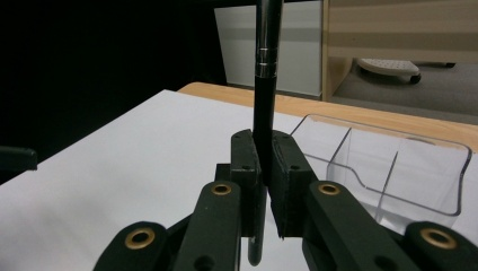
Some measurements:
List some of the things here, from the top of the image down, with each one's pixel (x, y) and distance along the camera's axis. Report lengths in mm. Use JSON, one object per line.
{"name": "white paper sheet", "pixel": [152, 163], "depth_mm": 397}
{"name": "clear plastic tray", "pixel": [401, 178], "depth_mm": 220}

